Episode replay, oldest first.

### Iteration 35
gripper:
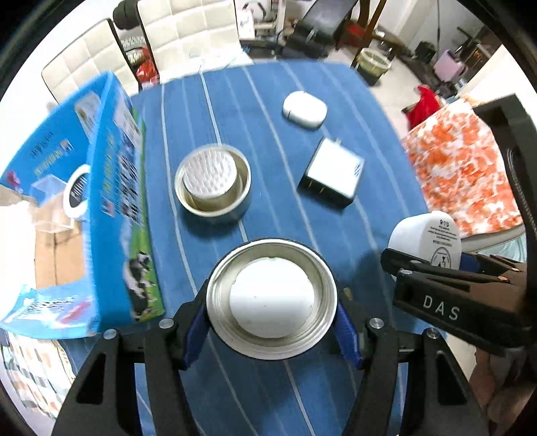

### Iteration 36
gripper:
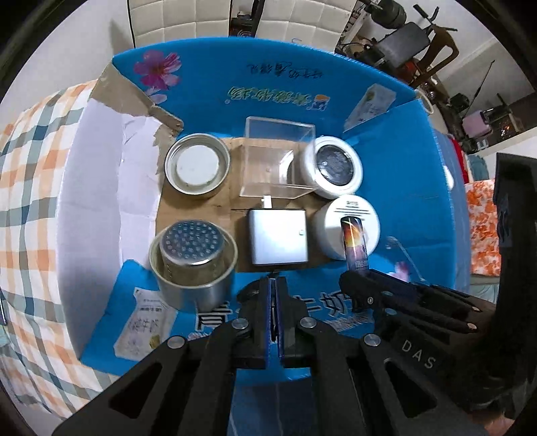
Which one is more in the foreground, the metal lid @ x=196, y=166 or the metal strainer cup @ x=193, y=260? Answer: metal strainer cup
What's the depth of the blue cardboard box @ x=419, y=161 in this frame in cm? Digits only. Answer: 17.1
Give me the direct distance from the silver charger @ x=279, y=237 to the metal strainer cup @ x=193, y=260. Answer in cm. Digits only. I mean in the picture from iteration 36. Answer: 8.4
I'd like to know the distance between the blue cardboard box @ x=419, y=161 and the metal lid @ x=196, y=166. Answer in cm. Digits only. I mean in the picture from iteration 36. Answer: 23.4
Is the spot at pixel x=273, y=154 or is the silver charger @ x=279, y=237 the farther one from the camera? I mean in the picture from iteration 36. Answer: spot at pixel x=273, y=154
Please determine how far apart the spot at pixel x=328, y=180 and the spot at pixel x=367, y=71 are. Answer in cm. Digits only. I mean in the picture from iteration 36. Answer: 12.9
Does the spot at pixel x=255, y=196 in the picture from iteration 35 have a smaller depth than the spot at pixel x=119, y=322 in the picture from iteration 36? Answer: nope
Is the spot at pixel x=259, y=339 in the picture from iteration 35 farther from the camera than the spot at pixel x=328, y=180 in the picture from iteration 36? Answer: nope
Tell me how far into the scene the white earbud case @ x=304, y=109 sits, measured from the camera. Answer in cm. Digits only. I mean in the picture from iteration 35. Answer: 22.9
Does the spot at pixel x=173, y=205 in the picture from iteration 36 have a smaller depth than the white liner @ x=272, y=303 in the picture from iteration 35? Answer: nope
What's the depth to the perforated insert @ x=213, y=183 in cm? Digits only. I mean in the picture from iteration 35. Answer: 17.0
